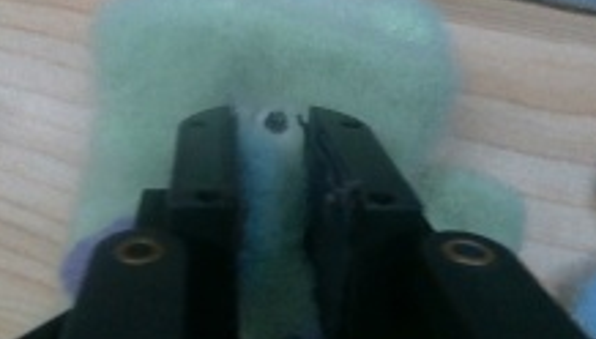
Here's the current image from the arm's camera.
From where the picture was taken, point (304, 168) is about 9 cm away.
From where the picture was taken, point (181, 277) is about 6 cm away.
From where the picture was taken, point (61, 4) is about 14 cm away.
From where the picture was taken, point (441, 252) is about 7 cm away.
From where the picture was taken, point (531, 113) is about 14 cm away.
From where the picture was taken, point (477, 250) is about 7 cm away.
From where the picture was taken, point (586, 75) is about 14 cm away.
